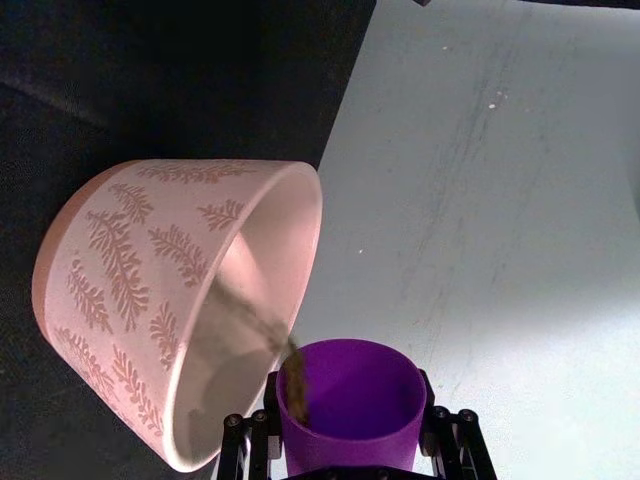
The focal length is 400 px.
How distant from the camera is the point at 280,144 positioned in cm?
33.4

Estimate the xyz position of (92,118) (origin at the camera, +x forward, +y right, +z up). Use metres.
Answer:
(0.153, -0.089, 0.048)

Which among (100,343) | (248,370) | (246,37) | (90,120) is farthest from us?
(246,37)

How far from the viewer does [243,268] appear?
0.772 feet

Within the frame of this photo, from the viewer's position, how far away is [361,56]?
77.9 centimetres

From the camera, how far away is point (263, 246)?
22.9 cm

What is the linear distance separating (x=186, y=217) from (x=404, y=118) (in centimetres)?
69.2

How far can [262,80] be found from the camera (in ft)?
0.90

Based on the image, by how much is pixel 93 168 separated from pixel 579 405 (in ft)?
2.53

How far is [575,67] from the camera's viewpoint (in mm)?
696

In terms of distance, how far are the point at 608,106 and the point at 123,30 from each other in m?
0.80

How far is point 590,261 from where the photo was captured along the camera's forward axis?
66.1 centimetres

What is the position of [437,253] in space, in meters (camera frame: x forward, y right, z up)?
(0.711, 0.213, -0.023)

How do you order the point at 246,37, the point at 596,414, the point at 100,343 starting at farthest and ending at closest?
1. the point at 596,414
2. the point at 246,37
3. the point at 100,343

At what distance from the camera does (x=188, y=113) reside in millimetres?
208

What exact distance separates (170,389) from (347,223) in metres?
0.65

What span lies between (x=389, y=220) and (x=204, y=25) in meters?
0.57

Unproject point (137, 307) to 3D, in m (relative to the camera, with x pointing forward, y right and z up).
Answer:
(0.119, -0.055, -0.020)

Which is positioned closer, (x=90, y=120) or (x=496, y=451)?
(x=90, y=120)

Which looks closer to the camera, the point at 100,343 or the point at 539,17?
the point at 100,343

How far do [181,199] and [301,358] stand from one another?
0.08 meters

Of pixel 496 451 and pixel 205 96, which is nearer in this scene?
pixel 205 96

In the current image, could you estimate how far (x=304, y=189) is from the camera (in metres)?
0.18
